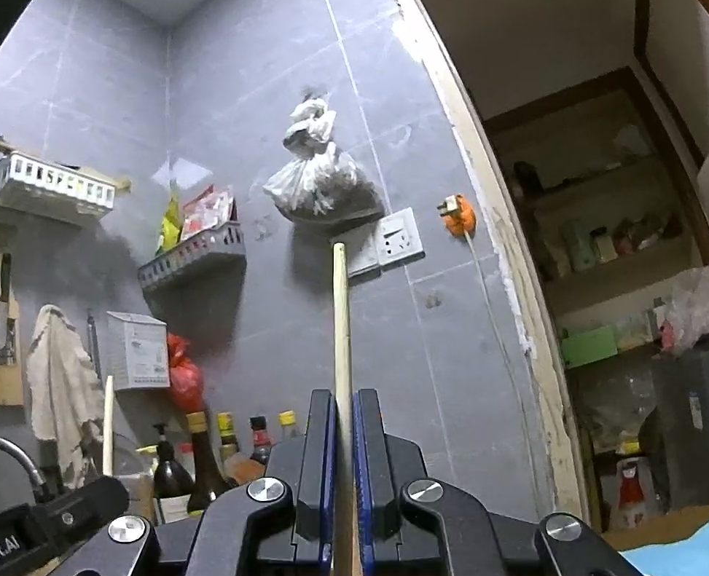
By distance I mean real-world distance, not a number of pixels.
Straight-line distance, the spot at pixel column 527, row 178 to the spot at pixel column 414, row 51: 1286 millimetres.
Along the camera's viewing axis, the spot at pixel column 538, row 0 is 1459 millimetres out.
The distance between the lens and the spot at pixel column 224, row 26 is 1149 millimetres.
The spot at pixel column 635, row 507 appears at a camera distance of 1226 millimetres.
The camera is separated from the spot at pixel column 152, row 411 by 878 millimetres.
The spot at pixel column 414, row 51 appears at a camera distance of 835 millimetres.
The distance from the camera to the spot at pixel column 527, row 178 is 1928 millimetres.
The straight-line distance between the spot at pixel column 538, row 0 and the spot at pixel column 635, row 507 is 1991 millimetres.
